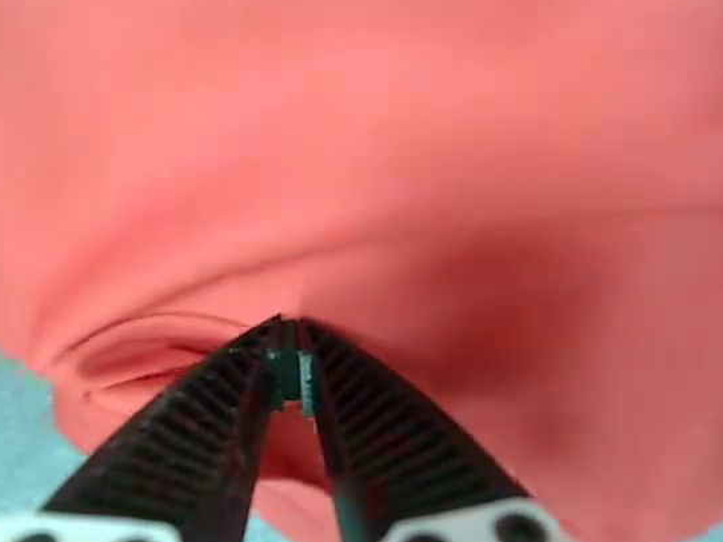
Which object lies further away from the lens, pixel (378, 151) or pixel (26, 287)? Format: JSON

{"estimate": "pixel (26, 287)"}

More than 200 millimeters between the camera and pixel (355, 82)? Format: JSON

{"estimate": false}

How far back from the lens is pixel (506, 252) in millimetres? No need to be exact. Format: JSON

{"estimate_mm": 118}

How far from the camera would you say pixel (8, 216) is in millimetres? No need to be exact. Format: JSON

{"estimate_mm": 122}

I'm wondering how far pixel (8, 216) is from pixel (2, 330). (in millimetres) No need to be exact. Format: JSON

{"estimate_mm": 32}

Estimate how far from the lens pixel (488, 196) is. (in millimetres) No need to be exact. Format: JSON

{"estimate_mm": 112}

